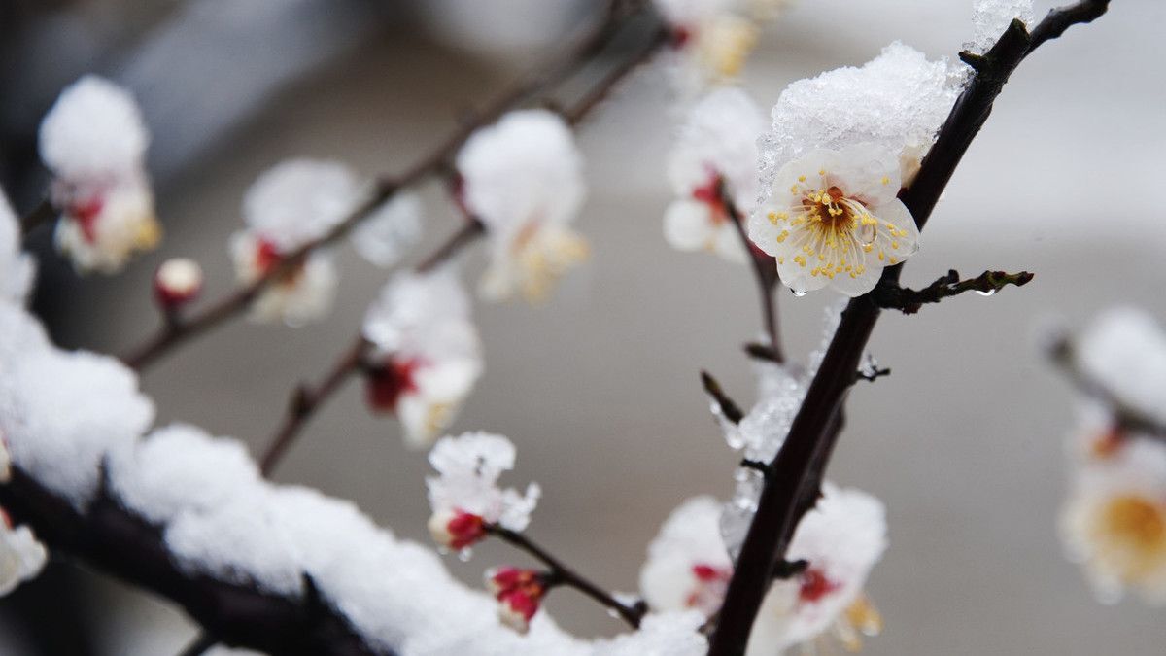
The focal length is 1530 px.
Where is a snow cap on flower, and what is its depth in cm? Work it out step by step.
Position in the image: (863, 110)
Opposite edges: (763, 140), (961, 85)
Apparent span = √((961 - 763)² + (140 - 85)²) = 205 px
Physical span ≈ 2.6 cm
Depth = focal length · physical span / apparent span = 1530 · 2.6 / 205 = 19.4 cm
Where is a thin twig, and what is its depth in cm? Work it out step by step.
Position in the image: (569, 575)
Opposite edges: (490, 524), (641, 619)
Apparent span = √((641 - 490)² + (619 - 524)²) = 178 px
Physical span ≈ 2.6 cm
Depth = focal length · physical span / apparent span = 1530 · 2.6 / 178 = 22.3 cm
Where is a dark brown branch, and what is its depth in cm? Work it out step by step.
Position in the image: (759, 276)
Opposite edges: (722, 180), (782, 360)
Apparent span = √((782 - 722)² + (360 - 180)²) = 190 px
Physical span ≈ 3.0 cm
Depth = focal length · physical span / apparent span = 1530 · 3.0 / 190 = 24.2 cm
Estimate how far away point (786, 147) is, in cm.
19.1
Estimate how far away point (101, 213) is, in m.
0.325
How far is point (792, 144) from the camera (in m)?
0.191
